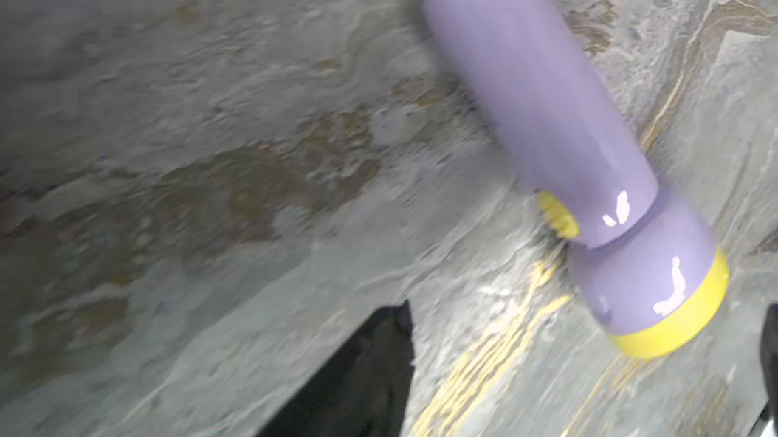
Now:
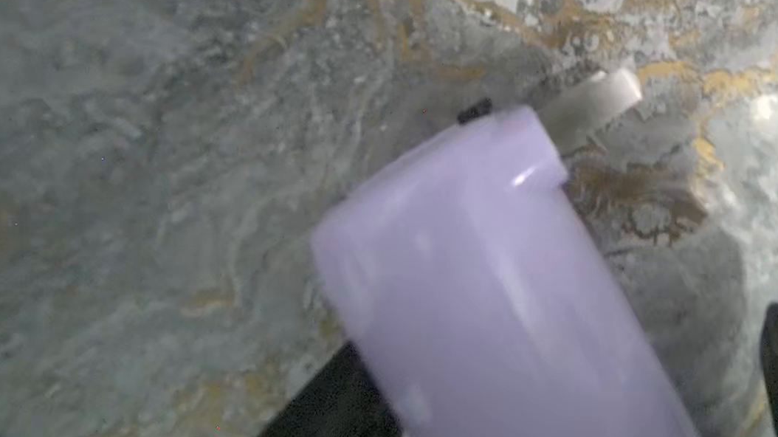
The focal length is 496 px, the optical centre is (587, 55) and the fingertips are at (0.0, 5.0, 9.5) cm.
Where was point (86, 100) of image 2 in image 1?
out of view
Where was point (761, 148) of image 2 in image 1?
[636, 10]
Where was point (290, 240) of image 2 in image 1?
[378, 34]
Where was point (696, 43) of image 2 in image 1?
out of view
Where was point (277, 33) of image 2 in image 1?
out of view
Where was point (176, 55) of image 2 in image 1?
out of view
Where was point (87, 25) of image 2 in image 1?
out of view
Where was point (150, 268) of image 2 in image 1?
[292, 44]
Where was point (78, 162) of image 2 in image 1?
out of view
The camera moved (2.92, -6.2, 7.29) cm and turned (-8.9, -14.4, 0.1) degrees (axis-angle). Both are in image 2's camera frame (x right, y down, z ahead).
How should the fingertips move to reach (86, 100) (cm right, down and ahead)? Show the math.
Match in image 1: out of view, so can't triangulate
Depth ≈ 8.4 cm
Right of the camera = (x - centre x) · depth / focal length = (86 - 587) · 8.4 / 496 = -8.5 cm
Down from the camera = (y - centre y) · depth / focal length = (100 - 55) · 8.4 / 496 = 0.8 cm
Offset = (right, down, depth) - fingertips = (-8.5, 0.8, 8.4) - (0.0, 5.0, 9.5) = (-8.5, -4.2, -1.1) cm
Is that point where the fingertips would close? no
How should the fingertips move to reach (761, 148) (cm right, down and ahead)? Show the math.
Match in image 1: (636, 10)
Lens distortion: small
Corrected for the turn = (636, 10) rotated by (8.9, 14.4, -0.1) degrees = (771, -75)
Parallax in y = -75 - 148 = -223 px
Pixels from centre = -75 - 55 = -130 px
Depth = (focal length · move down - pixels from centre · move ahead) / parallax = (496 · (-6.2) - (-130) · 7.29) / (-223) = (-3075.2 - (-947.7)) / (-223) = -2127.5 / (-223) = 9.5 cm
Right of the camera = (x - centre x) · depth / focal length = (761 - 587) · 9.5 / 496 = 3.3 cm
Down from the camera = (y - centre y) · depth / focal length = (148 - 55) · 9.5 / 496 = 1.8 cm
Offset = (right, down, depth) - fingertips = (3.3, 1.8, 9.5) - (0.0, 5.0, 9.5) = (3.3, -3.2, 0.0) cm
Is that point where the fingertips would close? no
